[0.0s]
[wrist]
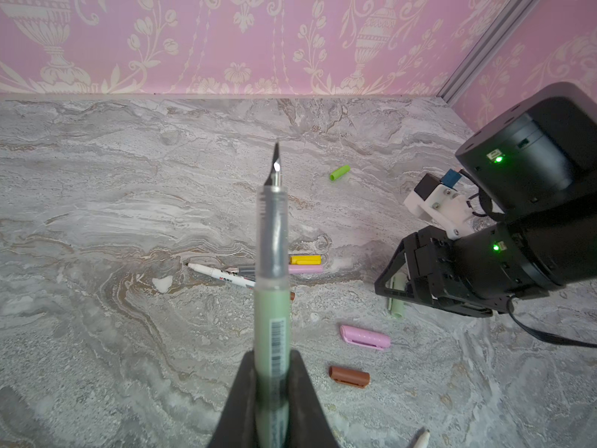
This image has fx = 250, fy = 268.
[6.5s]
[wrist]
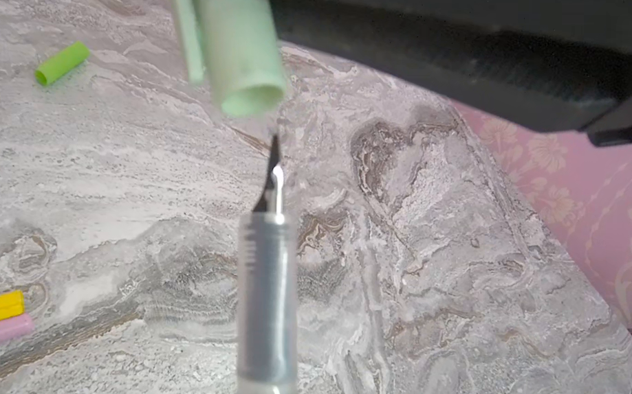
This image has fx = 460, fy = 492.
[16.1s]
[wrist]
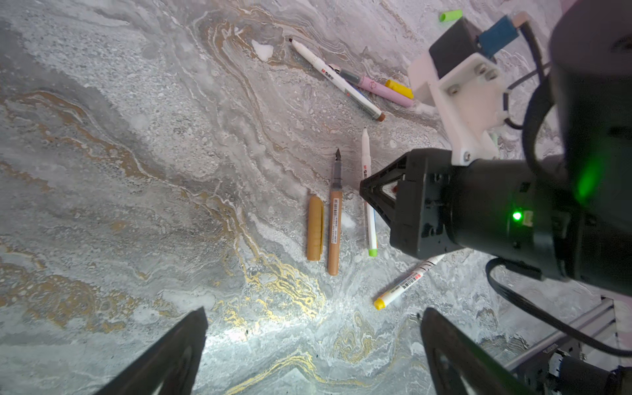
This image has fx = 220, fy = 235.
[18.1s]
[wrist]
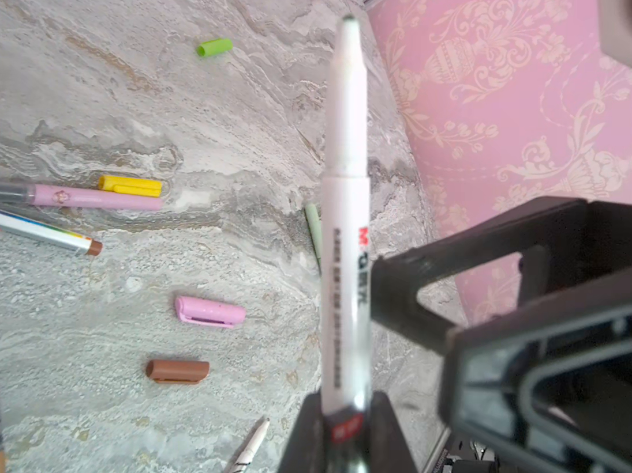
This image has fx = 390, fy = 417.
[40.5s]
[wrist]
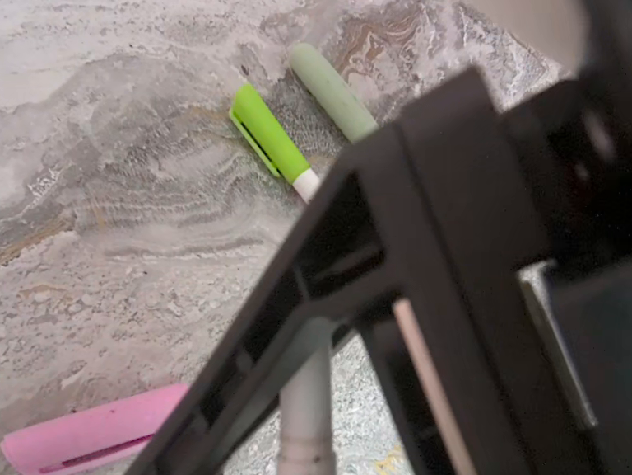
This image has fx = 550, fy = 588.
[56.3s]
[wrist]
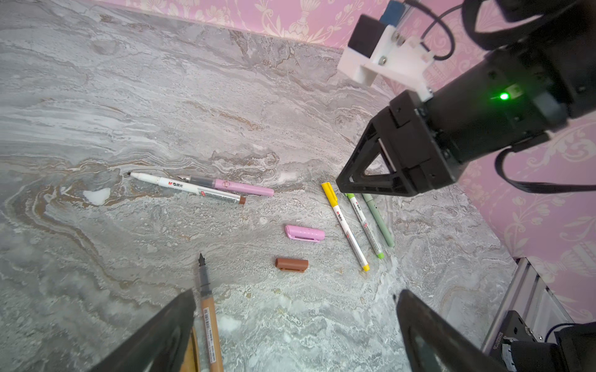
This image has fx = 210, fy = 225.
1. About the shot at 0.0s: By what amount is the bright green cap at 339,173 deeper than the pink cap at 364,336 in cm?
around 13.3 centimeters
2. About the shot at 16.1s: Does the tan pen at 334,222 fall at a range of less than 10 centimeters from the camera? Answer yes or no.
no
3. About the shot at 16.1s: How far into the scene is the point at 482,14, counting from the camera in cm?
around 38.9 centimeters
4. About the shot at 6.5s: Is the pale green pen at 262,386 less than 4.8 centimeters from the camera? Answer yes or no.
no
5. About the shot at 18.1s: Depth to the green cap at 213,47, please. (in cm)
around 38.4 centimeters
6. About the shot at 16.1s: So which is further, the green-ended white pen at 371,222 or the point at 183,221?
the green-ended white pen at 371,222
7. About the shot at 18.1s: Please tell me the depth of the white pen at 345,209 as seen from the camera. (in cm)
around 7.8 centimeters
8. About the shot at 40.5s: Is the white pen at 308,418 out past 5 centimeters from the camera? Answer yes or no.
yes
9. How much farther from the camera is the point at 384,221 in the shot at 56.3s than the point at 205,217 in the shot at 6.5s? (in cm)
6.1 centimeters
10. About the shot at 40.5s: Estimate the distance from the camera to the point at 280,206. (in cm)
around 23.4 centimeters
